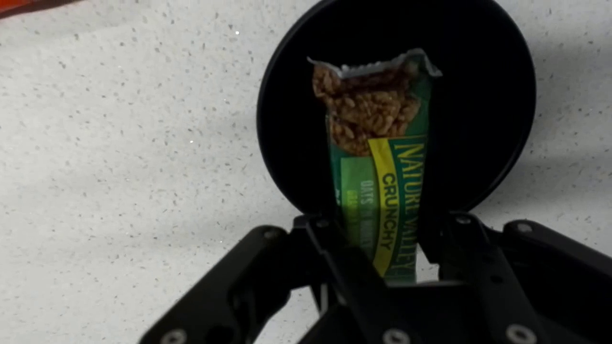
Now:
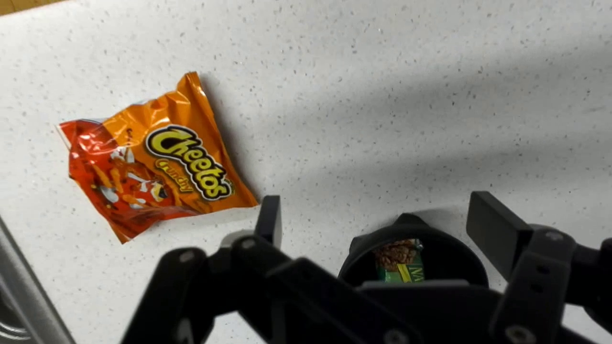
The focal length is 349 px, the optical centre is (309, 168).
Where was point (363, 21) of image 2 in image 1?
out of view
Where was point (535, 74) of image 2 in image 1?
out of view
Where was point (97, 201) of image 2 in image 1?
out of view
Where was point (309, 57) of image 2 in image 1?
out of view
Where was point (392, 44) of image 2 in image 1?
out of view
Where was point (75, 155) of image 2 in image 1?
out of view
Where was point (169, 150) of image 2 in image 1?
out of view
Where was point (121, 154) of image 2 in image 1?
out of view
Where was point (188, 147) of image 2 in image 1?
out of view
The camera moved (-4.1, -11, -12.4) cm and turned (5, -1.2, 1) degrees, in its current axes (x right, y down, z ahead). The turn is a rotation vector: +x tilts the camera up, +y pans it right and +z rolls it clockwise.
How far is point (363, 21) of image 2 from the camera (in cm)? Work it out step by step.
In image 1: out of view, so can't triangulate
Depth: about 26.2 cm
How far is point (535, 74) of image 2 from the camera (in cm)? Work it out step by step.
In image 1: out of view, so can't triangulate
Depth: about 27.2 cm
